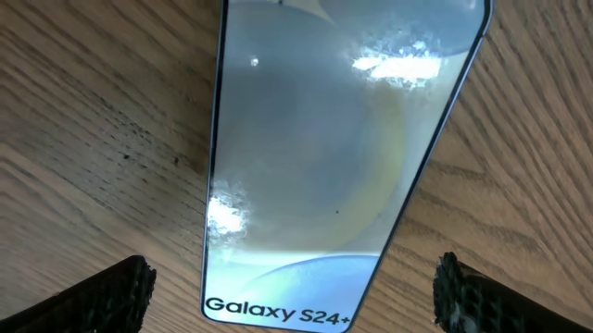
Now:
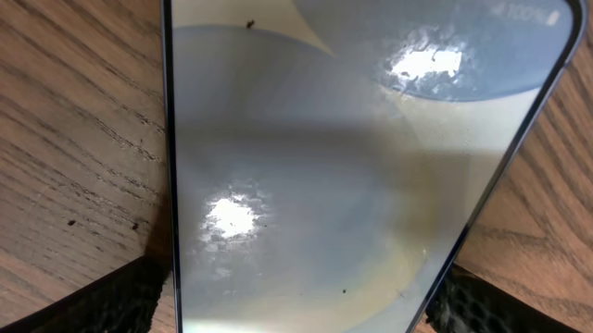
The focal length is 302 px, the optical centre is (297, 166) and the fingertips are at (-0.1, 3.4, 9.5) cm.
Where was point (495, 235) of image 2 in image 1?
[448, 170]
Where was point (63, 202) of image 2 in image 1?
[122, 139]
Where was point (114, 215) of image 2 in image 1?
[160, 151]
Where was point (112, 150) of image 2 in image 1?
[166, 96]
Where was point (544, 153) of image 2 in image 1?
[478, 104]
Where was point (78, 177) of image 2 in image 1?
[137, 118]
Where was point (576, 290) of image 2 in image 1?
[509, 219]
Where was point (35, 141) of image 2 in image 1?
[109, 88]
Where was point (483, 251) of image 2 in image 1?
[440, 184]
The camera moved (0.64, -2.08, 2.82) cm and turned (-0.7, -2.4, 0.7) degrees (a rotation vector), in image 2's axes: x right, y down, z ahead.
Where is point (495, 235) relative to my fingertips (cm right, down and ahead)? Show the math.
Same point in image 1: (448, 170)
Lens distortion: small
With the camera's turn undone = (448, 170) rotated by (0.7, 2.4, -0.7) degrees = (464, 164)
Disparity in y = 164 - 235 = -71 px
Pixels from centre = 164 - 166 = -2 px
Depth = (focal length * move down - pixels from centre * move ahead) / disparity = (302 * (-2.08) - (-2) * 2.82) / (-71) = (-628.16 - (-5.64)) / (-71) = -622.52 / (-71) = 8.8 cm
Right of the camera = (x - centre x) * depth / focal length = (495 - 297) * 8.8 / 302 = 5.8 cm
Down from the camera = (y - centre y) * depth / focal length = (235 - 166) * 8.8 / 302 = 2.0 cm
Offset = (right, down, depth) - fingertips = (5.8, 2.0, 8.8) - (-0.1, 3.4, 9.5) = (5.9, -1.4, -0.7) cm
Would closing now pinch that exact spot? no
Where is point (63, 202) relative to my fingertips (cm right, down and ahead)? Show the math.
Same point in image 1: (122, 139)
Lens distortion: small
With the camera's turn undone = (122, 139) rotated by (0.7, 2.4, -0.7) degrees = (138, 138)
Disparity in x = 138 - 63 = 75 px
Pixels from centre = 138 - 297 = -159 px
Depth = (focal length * move right - pixels from centre * move ahead) / disparity = (302 * 0.64 - (-159) * 2.82) / 75 = (193.28 - (-448.38)) / 75 = 641.66 / 75 = 8.6 cm
Right of the camera = (x - centre x) * depth / focal length = (63 - 297) * 8.6 / 302 = -6.7 cm
Down from the camera = (y - centre y) * depth / focal length = (202 - 166) * 8.6 / 302 = 1.0 cm
Offset = (right, down, depth) - fingertips = (-6.7, 1.0, 8.6) - (-0.1, 3.4, 9.5) = (-6.6, -2.4, -0.9) cm
Would closing now pinch that exact spot? no
